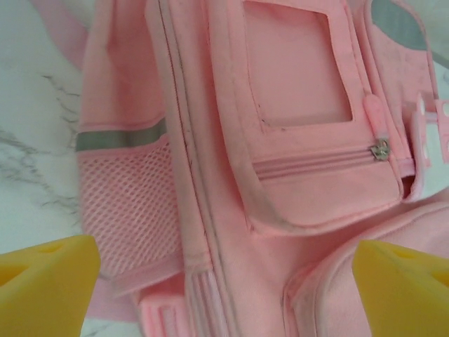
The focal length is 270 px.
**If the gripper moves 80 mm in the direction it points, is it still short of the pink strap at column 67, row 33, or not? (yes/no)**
Yes.

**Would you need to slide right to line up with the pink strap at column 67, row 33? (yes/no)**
No.

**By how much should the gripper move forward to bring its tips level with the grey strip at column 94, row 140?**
About 6.0 cm.

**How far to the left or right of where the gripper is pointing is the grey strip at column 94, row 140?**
6.9 cm left to line up with the grey strip at column 94, row 140.

